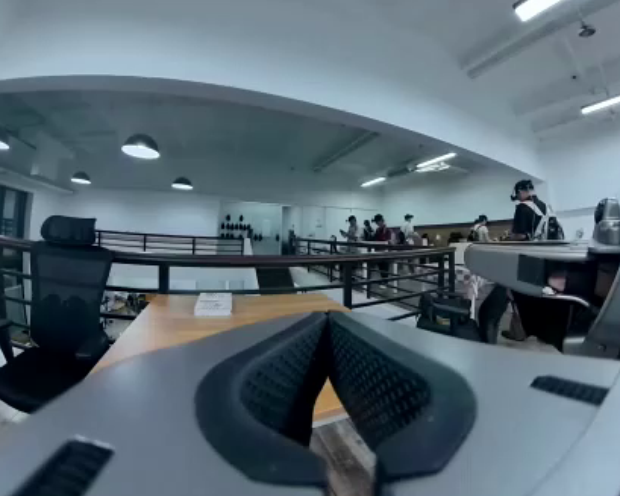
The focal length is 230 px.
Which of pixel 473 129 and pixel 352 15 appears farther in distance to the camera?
pixel 473 129

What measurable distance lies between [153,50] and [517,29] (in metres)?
4.917

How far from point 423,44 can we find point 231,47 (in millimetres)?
2889

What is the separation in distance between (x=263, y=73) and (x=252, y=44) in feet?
1.177

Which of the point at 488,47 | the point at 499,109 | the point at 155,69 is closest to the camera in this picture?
the point at 155,69

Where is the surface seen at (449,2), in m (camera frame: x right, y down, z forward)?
(1.851, -3.212, 1.645)

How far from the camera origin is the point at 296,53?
5.634 ft

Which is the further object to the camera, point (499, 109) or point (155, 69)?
point (499, 109)

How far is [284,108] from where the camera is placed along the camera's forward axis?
1.866 m

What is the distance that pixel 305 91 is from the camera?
1758 millimetres

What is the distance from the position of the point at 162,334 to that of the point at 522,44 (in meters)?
5.273

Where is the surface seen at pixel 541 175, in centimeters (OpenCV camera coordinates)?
(552.9, -147.7, 374.6)

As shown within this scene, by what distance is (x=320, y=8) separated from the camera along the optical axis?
5.805 feet

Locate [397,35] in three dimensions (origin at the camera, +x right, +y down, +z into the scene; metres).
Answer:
(1.190, -2.888, 2.182)

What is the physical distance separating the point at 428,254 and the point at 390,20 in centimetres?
327.4

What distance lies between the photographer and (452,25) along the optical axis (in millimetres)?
1996

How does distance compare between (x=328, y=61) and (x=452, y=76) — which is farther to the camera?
(x=452, y=76)

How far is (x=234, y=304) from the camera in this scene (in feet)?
4.219

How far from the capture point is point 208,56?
1.453 meters

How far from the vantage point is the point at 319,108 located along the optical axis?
6.118ft

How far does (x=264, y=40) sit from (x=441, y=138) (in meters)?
2.346

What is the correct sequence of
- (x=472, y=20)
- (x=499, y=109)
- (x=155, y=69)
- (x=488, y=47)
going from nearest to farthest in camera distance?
(x=155, y=69), (x=472, y=20), (x=488, y=47), (x=499, y=109)

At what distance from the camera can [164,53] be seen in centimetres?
132.5
